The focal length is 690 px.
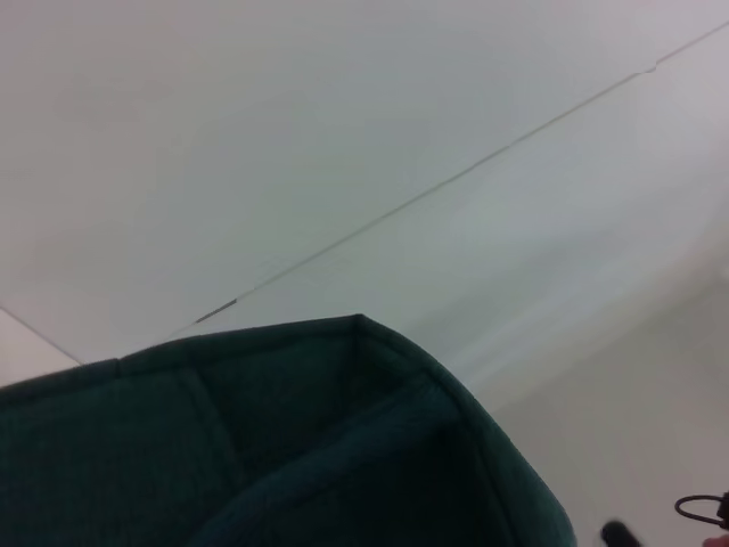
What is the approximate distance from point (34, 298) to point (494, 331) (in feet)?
2.517

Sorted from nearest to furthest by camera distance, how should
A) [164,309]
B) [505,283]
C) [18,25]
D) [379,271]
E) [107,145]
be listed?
[18,25]
[107,145]
[164,309]
[379,271]
[505,283]

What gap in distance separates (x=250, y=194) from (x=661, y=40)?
432mm

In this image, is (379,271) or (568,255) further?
(568,255)

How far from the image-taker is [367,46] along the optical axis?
0.482m

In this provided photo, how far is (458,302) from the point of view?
94.3 centimetres

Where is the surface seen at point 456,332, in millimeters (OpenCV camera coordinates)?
(148, 82, 1033)

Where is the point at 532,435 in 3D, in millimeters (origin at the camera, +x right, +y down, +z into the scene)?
(419, 380, 1667)

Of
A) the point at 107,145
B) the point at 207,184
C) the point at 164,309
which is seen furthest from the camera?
the point at 164,309

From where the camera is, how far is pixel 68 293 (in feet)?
1.756

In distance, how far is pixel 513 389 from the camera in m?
1.556

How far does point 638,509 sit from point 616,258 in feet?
2.538

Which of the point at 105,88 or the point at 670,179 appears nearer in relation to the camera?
the point at 105,88

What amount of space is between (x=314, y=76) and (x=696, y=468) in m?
1.540

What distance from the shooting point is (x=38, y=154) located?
0.420 meters

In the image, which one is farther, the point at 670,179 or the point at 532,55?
the point at 670,179

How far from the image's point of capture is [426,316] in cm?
92.5

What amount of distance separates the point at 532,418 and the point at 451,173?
3.776ft

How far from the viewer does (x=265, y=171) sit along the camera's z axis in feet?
1.744

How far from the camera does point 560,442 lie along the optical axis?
1.665m

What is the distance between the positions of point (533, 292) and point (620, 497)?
813mm

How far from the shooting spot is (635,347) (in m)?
1.738

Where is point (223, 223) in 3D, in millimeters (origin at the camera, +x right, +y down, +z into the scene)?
(-107, -43, 557)
